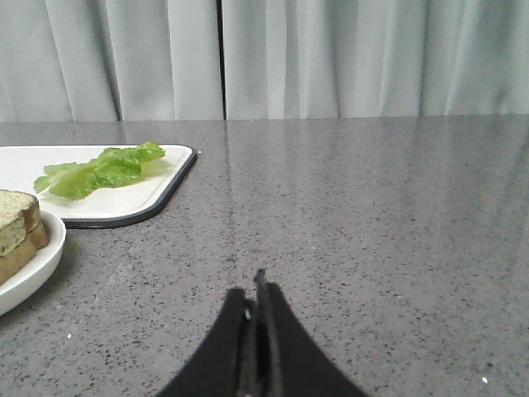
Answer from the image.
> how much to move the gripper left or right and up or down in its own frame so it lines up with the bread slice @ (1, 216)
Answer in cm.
Left by 18.6 cm, then down by 5.3 cm
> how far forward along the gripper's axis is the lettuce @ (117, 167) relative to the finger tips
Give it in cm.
Approx. 35.7 cm
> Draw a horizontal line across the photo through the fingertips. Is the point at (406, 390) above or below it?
Below
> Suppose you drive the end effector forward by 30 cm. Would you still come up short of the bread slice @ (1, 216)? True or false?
False
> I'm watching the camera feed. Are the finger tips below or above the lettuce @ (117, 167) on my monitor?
Below
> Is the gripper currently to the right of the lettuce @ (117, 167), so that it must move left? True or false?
True
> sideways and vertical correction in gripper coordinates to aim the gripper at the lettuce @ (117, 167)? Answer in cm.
Left by 14.6 cm, then down by 6.1 cm
